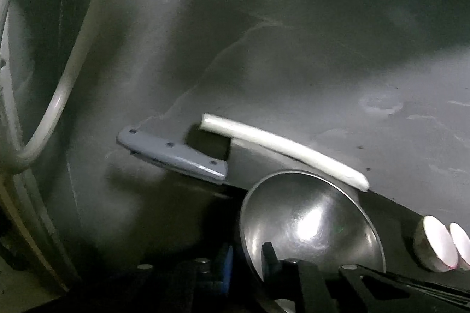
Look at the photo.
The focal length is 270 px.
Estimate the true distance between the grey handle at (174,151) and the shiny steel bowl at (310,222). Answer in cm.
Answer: It's about 13.4 cm.
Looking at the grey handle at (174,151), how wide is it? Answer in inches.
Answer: About 1.0 in across.
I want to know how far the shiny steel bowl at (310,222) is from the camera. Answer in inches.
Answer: 8.3 in from the camera.
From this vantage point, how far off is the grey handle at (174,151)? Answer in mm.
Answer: The camera is 232 mm from the grey handle at (174,151).
